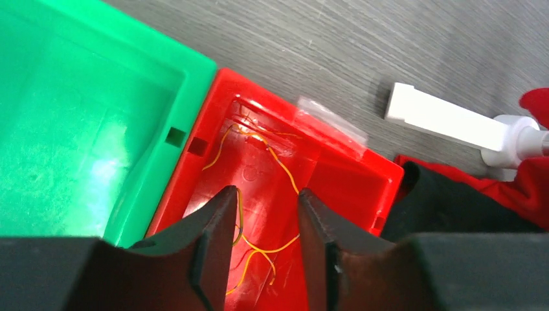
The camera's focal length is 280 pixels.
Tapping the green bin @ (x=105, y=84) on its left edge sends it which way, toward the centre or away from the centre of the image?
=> Toward the centre.
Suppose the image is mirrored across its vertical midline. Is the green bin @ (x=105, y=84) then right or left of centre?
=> Right.
